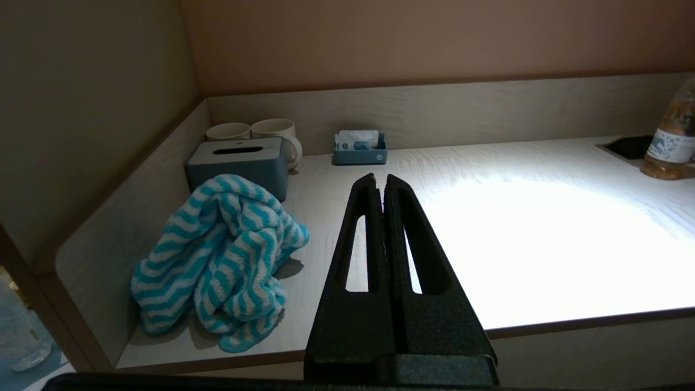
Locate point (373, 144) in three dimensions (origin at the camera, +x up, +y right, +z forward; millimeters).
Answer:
(121, 54, 769)

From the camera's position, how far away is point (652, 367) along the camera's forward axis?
481 millimetres

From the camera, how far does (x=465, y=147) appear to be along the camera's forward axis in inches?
33.19

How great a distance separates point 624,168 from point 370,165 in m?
0.532

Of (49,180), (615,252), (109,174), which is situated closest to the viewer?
(49,180)

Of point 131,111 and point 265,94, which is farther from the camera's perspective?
point 265,94

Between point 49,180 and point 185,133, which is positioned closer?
point 49,180

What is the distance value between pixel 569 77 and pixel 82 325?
3.225 feet

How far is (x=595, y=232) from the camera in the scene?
0.553m

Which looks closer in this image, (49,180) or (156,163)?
(49,180)

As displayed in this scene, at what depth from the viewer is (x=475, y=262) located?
49.7 cm

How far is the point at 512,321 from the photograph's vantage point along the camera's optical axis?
0.407 metres

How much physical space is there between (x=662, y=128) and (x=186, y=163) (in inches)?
34.34

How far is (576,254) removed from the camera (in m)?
0.508

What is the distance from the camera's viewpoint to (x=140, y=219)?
1.459 feet

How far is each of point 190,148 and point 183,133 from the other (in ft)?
0.119

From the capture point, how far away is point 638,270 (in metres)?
0.479

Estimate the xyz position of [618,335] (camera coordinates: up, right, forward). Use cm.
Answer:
(-16.6, 33.0, 43.0)

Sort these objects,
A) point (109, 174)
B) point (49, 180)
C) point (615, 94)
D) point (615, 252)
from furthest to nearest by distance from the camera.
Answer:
point (615, 94)
point (615, 252)
point (109, 174)
point (49, 180)

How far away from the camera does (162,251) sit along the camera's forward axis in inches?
14.53

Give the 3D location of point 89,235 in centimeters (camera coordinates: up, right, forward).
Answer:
(-3.4, -25.5, 34.4)

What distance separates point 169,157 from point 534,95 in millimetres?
777

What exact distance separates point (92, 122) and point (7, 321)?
1.510ft
